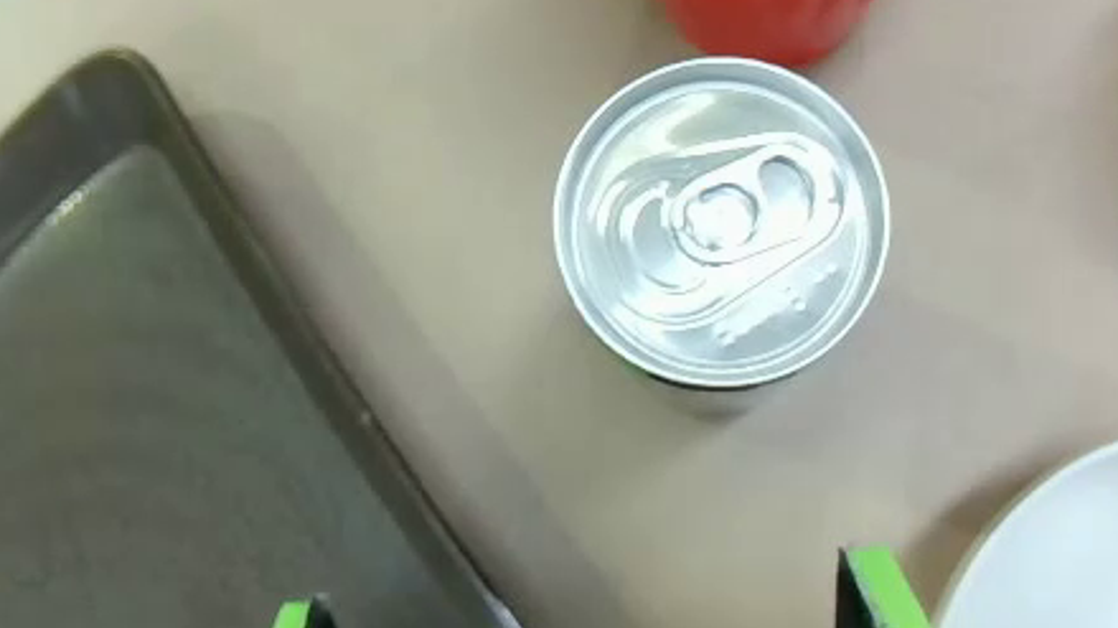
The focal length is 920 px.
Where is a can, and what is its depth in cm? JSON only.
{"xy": [722, 194], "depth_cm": 13.3}
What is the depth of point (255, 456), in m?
0.253
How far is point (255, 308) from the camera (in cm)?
26.2
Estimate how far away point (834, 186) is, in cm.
13.2
